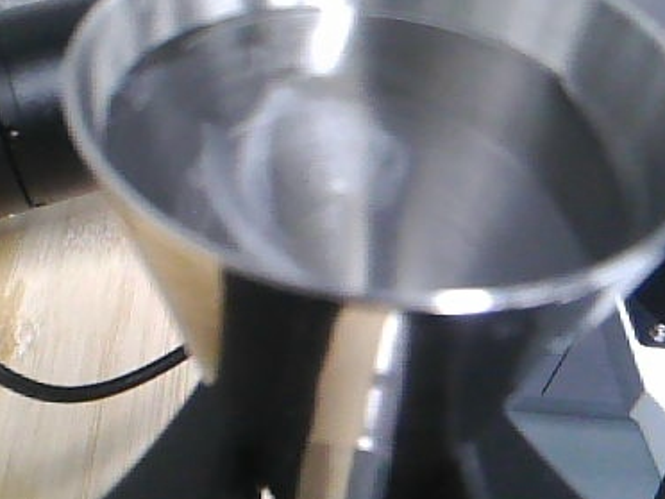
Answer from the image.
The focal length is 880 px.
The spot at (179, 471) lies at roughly 78 mm from the camera.
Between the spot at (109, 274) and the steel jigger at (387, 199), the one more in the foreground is the steel jigger at (387, 199).
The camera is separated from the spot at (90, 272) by 287 mm.
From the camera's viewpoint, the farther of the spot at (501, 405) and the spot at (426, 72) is the spot at (426, 72).
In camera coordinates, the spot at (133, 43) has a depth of 84 mm.
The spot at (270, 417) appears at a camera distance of 75 mm.
